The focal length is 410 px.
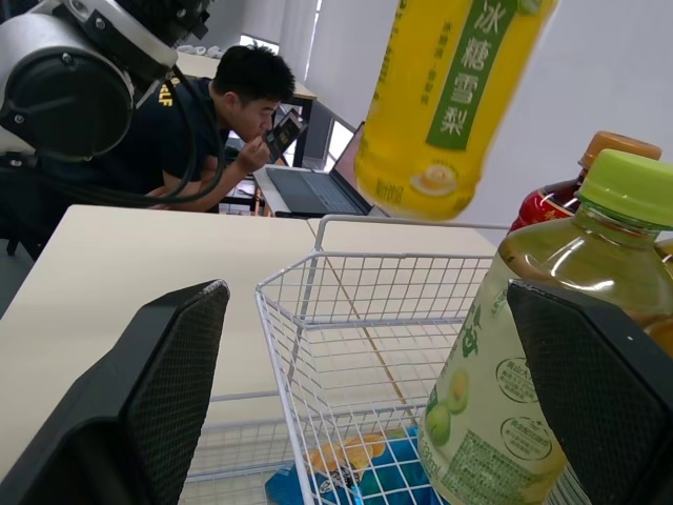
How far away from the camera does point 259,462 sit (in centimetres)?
34.4

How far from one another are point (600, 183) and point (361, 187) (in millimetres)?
97

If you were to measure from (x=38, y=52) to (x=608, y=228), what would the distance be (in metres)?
0.275

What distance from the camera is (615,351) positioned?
0.065 m

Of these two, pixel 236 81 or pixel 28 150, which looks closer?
pixel 28 150

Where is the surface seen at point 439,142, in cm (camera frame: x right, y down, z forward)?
(4.1, -4.5, 16.6)

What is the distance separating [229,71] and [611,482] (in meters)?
1.095

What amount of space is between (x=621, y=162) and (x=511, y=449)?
0.345 feet

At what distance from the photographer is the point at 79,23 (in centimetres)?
23.5

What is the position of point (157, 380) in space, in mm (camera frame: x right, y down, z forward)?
(-28, 19, 63)

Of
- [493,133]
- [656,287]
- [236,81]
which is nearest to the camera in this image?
[656,287]

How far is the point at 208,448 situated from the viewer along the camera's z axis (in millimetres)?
345

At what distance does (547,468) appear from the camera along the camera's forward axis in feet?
0.480

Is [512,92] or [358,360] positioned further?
[358,360]

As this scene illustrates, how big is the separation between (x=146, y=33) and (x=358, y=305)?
40.8cm

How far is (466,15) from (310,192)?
1.042 m

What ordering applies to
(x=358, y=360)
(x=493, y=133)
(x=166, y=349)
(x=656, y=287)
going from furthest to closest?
(x=358, y=360) → (x=493, y=133) → (x=656, y=287) → (x=166, y=349)

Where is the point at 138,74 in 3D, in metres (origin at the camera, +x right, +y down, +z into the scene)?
(-0.126, -0.113, 0.257)

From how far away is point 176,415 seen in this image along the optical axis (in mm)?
69

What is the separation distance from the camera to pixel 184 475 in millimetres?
72

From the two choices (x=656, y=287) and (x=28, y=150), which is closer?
(x=656, y=287)

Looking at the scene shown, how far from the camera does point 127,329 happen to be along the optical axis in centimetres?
6.9

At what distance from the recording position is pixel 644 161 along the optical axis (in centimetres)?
11.6
